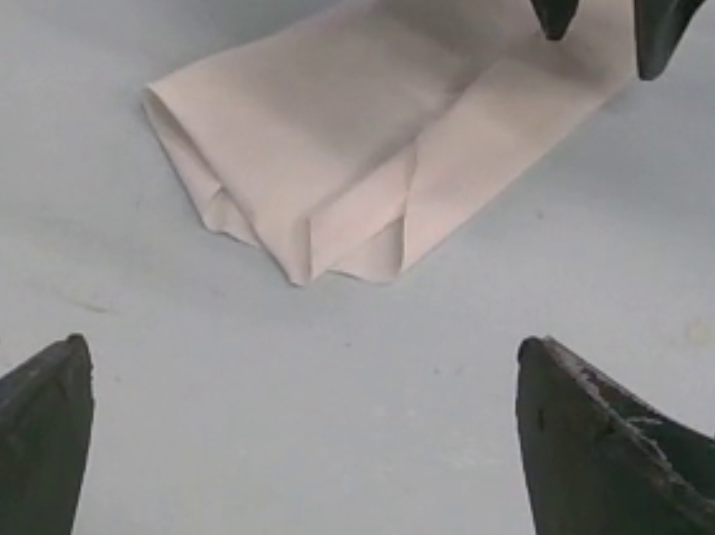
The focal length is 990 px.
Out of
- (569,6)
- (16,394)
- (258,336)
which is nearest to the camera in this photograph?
(16,394)

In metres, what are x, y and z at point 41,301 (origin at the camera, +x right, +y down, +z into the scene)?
(-0.115, 0.012, 0.353)

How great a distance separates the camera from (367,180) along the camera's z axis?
0.388 m

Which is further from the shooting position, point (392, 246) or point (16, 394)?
point (392, 246)

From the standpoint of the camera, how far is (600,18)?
17.17 inches

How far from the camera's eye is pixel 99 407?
33.9 centimetres

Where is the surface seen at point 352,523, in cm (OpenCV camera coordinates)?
(-0.2, 8.6, 33.3)

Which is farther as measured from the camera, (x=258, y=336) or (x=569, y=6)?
(x=569, y=6)

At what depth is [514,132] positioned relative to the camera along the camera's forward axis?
0.406m

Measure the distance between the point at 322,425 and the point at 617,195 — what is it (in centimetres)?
15.3

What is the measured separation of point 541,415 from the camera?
13.9cm

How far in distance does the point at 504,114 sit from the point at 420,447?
0.480 feet

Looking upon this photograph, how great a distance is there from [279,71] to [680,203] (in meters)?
0.170

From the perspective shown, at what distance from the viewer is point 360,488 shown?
338 millimetres

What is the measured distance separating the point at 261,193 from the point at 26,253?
9.1 cm

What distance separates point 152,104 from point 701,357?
9.15 inches

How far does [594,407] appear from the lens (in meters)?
0.115

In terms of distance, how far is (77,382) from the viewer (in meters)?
0.143

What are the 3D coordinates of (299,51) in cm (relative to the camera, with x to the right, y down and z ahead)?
(-2.4, -9.0, 40.9)

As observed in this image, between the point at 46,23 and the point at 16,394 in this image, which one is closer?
the point at 16,394

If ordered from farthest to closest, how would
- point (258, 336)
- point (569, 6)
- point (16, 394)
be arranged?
point (569, 6)
point (258, 336)
point (16, 394)

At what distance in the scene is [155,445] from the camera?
0.336 metres

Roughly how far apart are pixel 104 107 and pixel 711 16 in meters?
0.268
